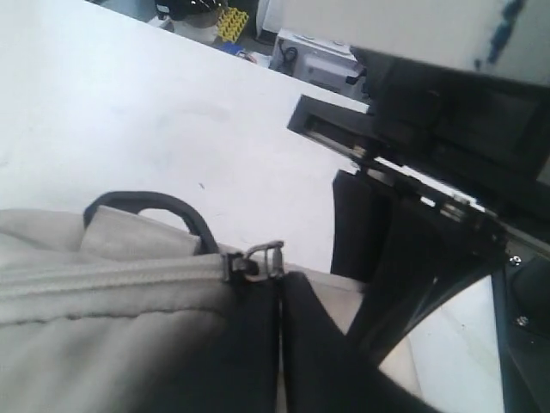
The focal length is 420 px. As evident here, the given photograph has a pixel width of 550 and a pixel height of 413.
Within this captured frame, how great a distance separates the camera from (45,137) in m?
0.454

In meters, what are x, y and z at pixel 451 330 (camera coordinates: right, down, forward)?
(0.160, 0.129, 0.385)

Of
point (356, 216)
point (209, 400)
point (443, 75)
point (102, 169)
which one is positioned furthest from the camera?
point (102, 169)

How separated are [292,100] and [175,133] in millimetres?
183

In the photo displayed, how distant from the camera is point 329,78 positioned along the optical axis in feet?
6.044

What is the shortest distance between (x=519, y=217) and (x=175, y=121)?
1.443 feet

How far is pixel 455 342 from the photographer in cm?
37.8

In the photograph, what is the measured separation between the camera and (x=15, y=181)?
0.406 metres

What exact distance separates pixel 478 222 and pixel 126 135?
41.8cm

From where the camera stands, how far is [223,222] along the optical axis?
42.2 cm

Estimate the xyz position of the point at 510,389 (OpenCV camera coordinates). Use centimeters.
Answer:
(19.9, 17.1, 36.1)

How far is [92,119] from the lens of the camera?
490 millimetres

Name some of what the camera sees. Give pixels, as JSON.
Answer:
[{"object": "small metal zipper slider", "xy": [258, 257]}]

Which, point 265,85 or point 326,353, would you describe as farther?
point 265,85

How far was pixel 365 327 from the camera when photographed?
16.1cm

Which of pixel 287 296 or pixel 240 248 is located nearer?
pixel 287 296

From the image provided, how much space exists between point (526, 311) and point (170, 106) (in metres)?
0.448

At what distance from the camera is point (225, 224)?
1.383 ft
